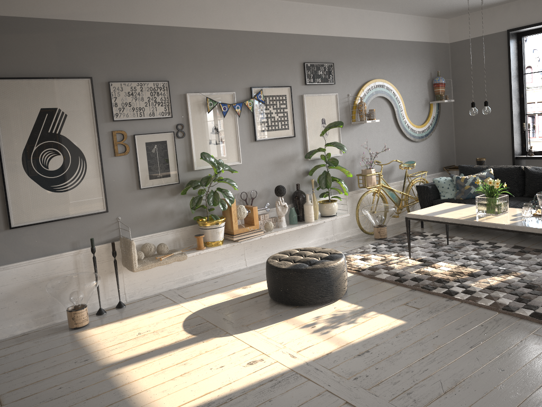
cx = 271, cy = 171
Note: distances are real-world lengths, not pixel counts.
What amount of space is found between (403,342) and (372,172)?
3.17 m

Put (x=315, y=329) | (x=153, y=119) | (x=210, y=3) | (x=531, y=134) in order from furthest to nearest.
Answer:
(x=531, y=134), (x=210, y=3), (x=153, y=119), (x=315, y=329)

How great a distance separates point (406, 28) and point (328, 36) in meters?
1.59

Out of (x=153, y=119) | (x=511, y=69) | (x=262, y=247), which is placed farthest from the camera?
(x=511, y=69)

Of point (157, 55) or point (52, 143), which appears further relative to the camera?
point (157, 55)

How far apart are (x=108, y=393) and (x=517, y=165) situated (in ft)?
20.8

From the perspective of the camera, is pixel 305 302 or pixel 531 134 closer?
pixel 305 302

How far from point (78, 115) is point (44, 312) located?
174cm

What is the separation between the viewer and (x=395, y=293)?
4085 mm

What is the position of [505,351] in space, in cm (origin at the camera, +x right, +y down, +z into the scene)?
(148, 113, 294)

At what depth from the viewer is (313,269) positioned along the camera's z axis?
3898mm

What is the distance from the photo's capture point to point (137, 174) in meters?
4.51

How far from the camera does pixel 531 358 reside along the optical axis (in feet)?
9.31

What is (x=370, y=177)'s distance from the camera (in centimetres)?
610

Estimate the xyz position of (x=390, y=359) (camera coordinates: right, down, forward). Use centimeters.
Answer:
(76, 119, 297)

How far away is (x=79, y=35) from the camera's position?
164 inches

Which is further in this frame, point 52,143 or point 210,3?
point 210,3

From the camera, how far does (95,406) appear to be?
2.74 meters

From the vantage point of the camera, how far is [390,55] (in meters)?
6.66

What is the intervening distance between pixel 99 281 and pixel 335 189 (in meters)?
2.96

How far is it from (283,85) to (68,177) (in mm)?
2633

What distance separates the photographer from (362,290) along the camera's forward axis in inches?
167

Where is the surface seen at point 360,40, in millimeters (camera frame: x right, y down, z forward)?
(1198, -1757, 6291)
